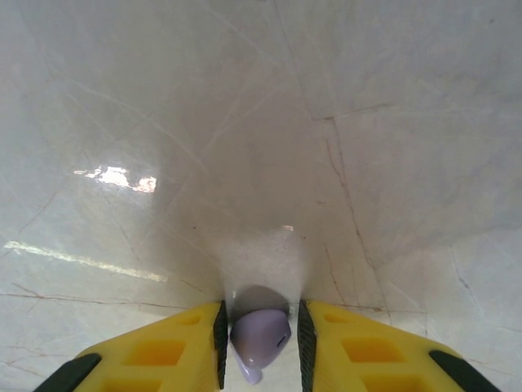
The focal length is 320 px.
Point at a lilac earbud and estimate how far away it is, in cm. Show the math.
Position in the image: (259, 335)
Endpoints: (234, 324), (276, 354)
Span in the image = √((276 − 234)² + (354 − 324)²) = 52 px
Real span ≈ 1.4 cm
Distance from the camera = focal length × real span / span in the image = 320 × 1.4 / 52 = 8.6 cm
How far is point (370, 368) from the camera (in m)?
0.057
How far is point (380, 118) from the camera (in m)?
0.062
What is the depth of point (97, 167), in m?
0.069
